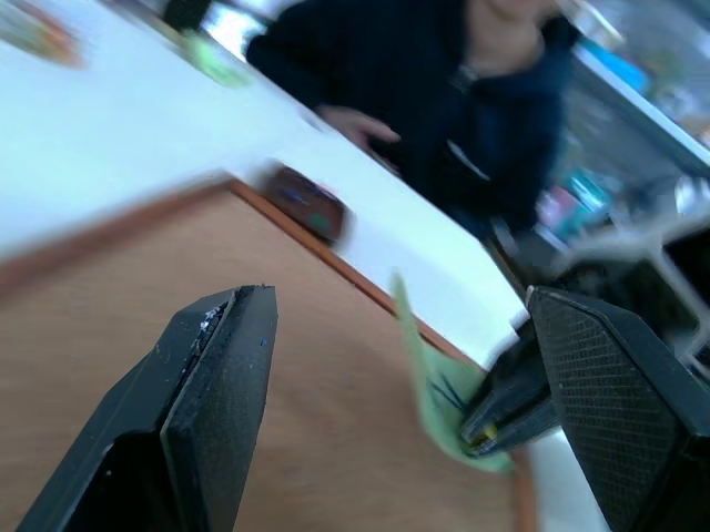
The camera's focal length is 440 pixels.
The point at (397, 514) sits 19.9 cm from the camera.
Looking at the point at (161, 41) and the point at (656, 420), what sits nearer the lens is the point at (656, 420).
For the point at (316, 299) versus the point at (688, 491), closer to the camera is the point at (688, 491).
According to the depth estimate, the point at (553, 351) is 9.5 cm from the camera.
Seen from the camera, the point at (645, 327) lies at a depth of 7.2 cm.
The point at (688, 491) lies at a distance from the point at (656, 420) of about 0.9 cm.
